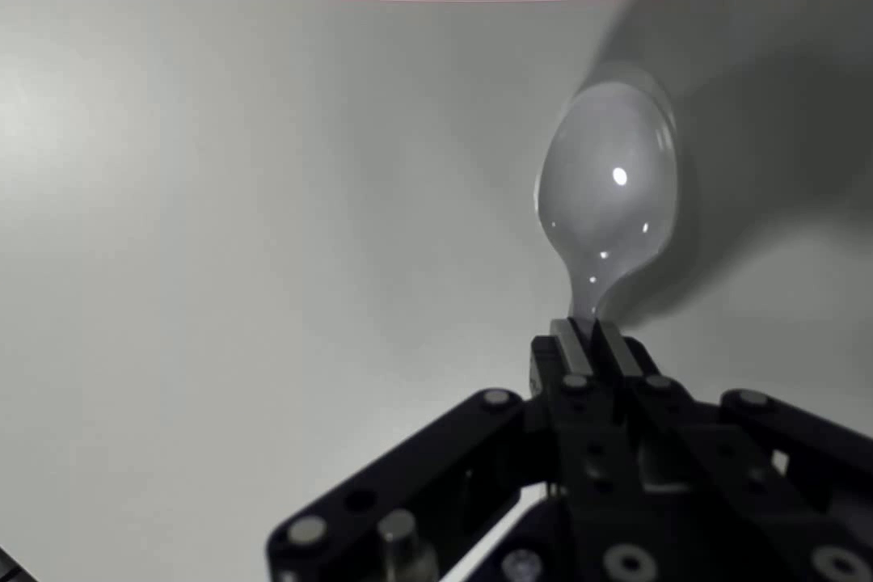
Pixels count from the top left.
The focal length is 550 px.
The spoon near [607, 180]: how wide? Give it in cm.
4.1 centimeters

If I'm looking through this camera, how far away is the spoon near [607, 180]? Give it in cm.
16.0 centimeters

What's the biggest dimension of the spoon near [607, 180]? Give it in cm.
6.6 centimeters

